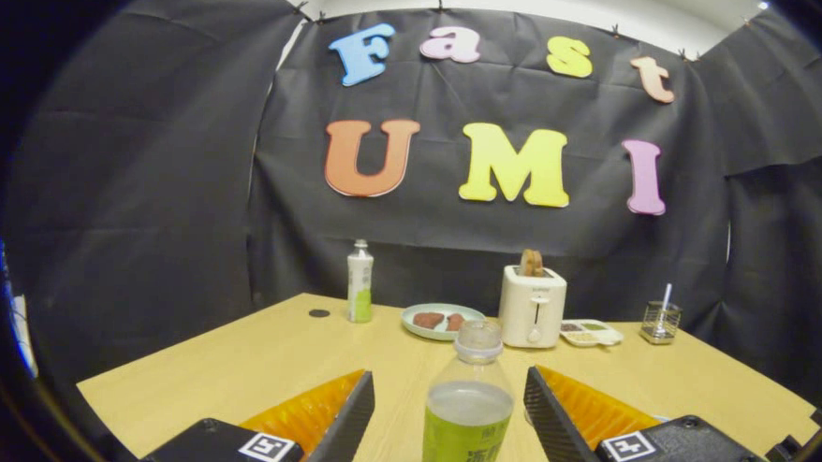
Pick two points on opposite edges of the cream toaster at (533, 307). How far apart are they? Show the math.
Real size ≈ 12.5 cm
Endpoints: (500, 303), (563, 311)
Apparent size = √((563 - 500)² + (311 - 303)²) = 64 px
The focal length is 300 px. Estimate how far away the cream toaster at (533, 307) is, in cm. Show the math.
Distance = focal length · real size / apparent size = 300 · 12.5 / 64 = 58.6 cm
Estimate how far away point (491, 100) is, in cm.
86.1
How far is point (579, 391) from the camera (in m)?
0.110
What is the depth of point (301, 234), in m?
0.825
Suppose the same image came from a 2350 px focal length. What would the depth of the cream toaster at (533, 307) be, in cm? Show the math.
Distance = focal length · real size / apparent size = 2350 · 12.5 / 64 = 459.0 cm
